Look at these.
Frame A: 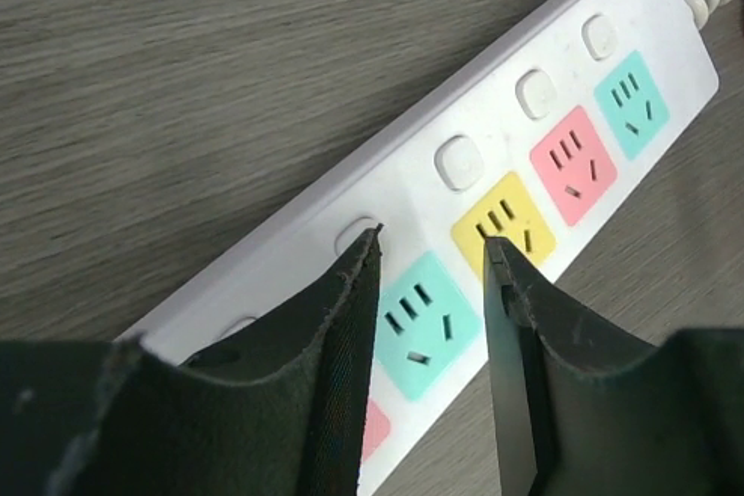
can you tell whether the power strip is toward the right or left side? right
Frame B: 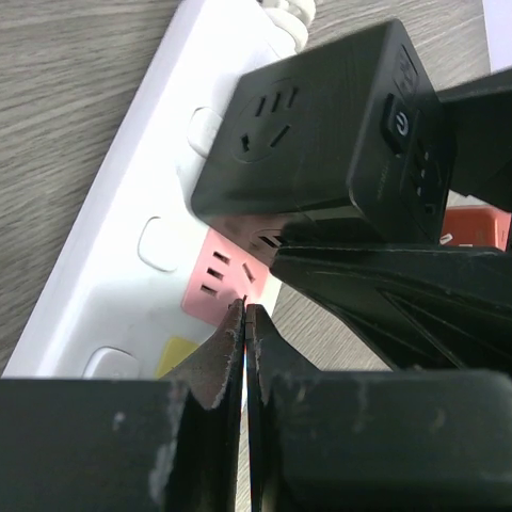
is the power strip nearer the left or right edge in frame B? left
